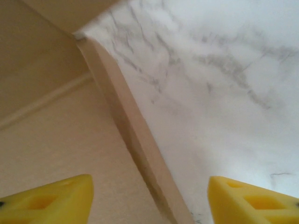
### Say whether pixel (279, 37) is located less than 0.22m from the camera that shot this. Return a boolean.
true

### Checking: how far is pixel (69, 151) from my camera right now in metres?
0.152

### What's the distance to pixel (96, 206) from the camera position in metres?
0.152

### For this image, determine the depth of pixel (273, 135). (Unit: metres)
0.137

